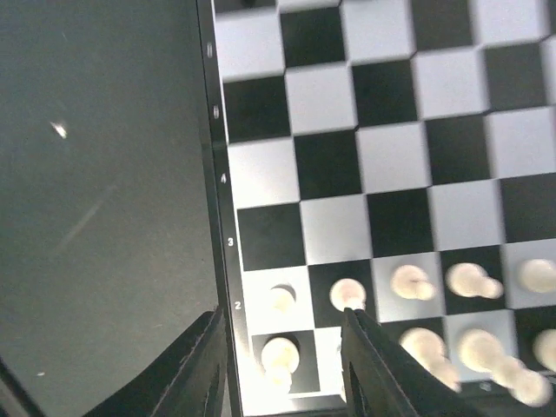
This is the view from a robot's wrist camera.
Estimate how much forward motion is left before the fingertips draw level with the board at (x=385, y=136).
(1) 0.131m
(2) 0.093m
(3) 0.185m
(2) 0.093m
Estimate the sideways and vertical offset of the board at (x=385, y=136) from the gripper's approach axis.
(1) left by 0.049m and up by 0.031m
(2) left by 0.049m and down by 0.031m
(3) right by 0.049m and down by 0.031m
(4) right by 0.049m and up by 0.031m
(4) right by 0.049m and up by 0.031m
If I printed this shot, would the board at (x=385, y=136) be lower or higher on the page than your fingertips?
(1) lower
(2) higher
(2) higher
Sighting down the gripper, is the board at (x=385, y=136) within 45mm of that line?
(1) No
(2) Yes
(1) No
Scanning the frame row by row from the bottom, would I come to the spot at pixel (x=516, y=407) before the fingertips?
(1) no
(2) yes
(2) yes
